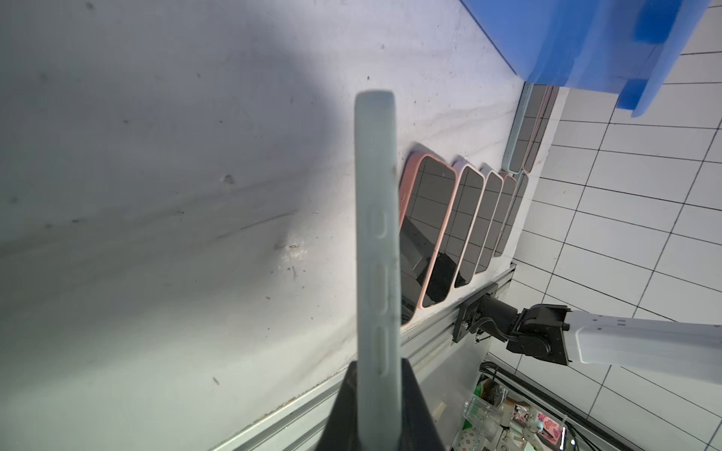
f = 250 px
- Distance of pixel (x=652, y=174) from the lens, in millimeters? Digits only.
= 543
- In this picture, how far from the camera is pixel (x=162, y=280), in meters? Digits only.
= 0.097
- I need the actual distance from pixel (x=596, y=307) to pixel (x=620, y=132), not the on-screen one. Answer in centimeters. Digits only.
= 38.5
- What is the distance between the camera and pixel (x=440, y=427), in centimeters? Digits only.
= 61.8
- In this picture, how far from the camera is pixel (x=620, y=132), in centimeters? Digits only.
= 57.4
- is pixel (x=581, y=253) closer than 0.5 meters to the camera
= no
